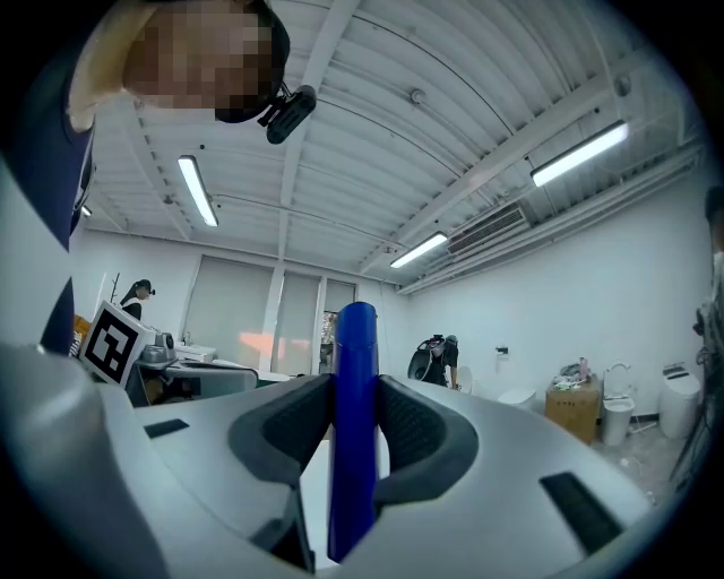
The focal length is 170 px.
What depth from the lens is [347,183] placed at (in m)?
1.738

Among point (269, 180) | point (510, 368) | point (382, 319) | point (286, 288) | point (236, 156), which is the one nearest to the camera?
point (236, 156)

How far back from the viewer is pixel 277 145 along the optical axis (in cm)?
124.4

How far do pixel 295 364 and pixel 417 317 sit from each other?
290.0 cm

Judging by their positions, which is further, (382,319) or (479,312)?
(382,319)

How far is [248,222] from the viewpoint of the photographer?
231.2cm

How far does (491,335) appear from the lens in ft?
7.600

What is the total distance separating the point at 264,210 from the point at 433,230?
249.6cm

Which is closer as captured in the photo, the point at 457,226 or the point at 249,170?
the point at 249,170

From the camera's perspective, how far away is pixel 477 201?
173.5 cm

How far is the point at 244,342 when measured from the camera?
8.794 feet

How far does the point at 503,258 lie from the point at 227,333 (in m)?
4.843

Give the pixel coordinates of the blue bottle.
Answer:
(354, 429)

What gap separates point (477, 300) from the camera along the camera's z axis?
8.710 ft

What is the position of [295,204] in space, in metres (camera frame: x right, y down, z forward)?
(-0.819, -1.168, 2.039)

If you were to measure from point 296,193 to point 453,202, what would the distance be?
6.007ft

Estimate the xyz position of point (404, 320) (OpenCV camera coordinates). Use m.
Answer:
(1.137, 0.689, 4.079)

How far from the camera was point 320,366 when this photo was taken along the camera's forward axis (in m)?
3.229
